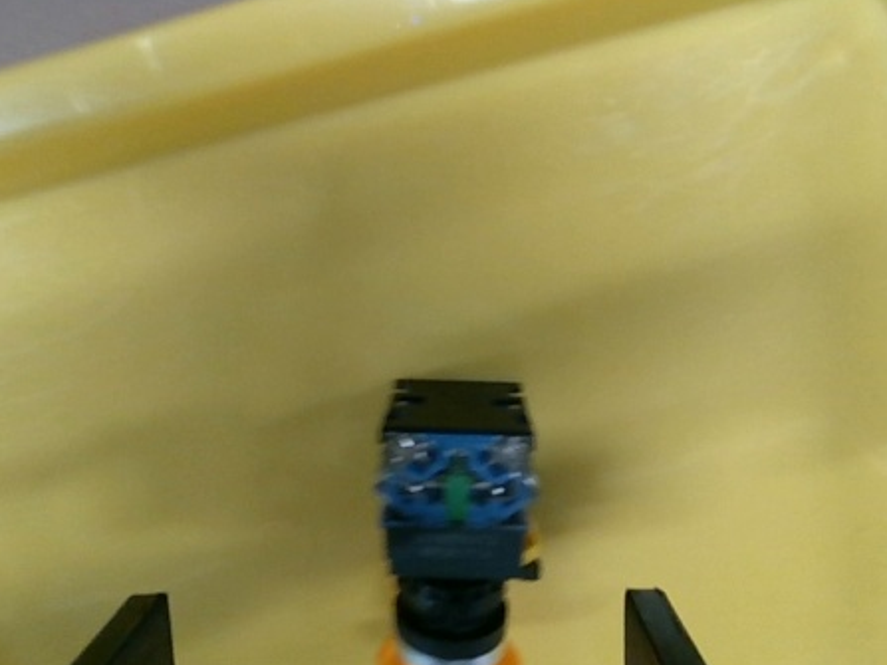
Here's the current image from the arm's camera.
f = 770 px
Question: how much left or right till im lined up with the yellow-capped button @ 455,542
Measure in centimetres.
Answer: 1.2cm to the right

Question: What forward distance along the tool axis separates the fingertips from the yellow-capped button @ 455,542, in centimetres?
Answer: 1.5cm

Question: In the gripper's own frame, where vertically is the yellow-capped button @ 455,542 compared with the gripper's line of pointing, in centimetres?
Answer: 0.8cm up

